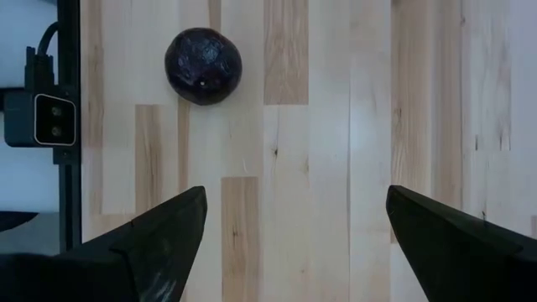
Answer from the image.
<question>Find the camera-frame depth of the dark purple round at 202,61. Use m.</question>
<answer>about 0.224 m</answer>
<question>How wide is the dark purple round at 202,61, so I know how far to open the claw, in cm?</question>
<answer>about 6.2 cm</answer>
